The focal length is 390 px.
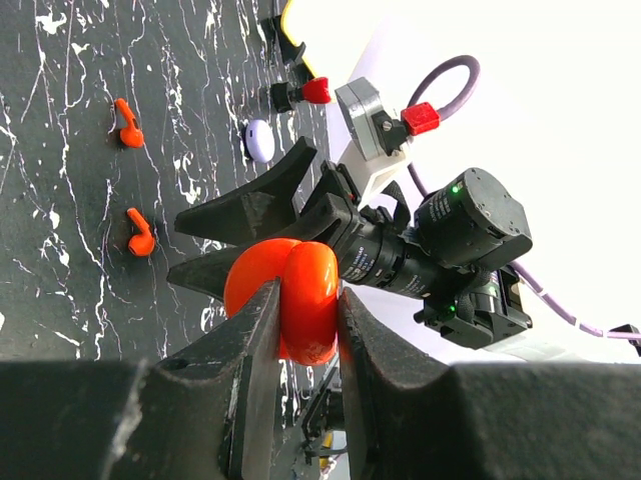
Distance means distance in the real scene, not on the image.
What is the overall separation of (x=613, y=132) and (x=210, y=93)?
2.425 ft

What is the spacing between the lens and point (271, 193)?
294 millimetres

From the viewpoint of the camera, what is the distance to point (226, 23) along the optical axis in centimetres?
42.2

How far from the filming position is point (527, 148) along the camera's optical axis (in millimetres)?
766

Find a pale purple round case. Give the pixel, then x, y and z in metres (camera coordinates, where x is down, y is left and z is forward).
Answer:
(259, 140), at (-0.115, 0.060, 0.441)

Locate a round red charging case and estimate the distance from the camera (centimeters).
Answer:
[290,298], 13.3 centimeters

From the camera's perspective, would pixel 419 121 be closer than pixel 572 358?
Yes

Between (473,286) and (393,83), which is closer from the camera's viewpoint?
(473,286)

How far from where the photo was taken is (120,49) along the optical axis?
26.8cm

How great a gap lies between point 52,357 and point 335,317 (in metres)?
0.164

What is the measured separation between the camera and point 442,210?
26.9 cm

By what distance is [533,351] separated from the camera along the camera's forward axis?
0.361 metres

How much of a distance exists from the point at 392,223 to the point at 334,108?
61.9 centimetres

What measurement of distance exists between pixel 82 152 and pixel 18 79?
47mm

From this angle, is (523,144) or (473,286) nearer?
(473,286)

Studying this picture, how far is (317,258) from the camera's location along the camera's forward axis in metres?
0.136

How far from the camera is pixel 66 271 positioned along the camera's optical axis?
0.710 feet

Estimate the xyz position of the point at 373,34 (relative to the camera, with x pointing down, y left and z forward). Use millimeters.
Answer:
(-411, -118, 768)

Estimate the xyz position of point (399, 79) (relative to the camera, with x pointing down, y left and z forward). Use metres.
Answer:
(-0.342, -0.180, 0.818)
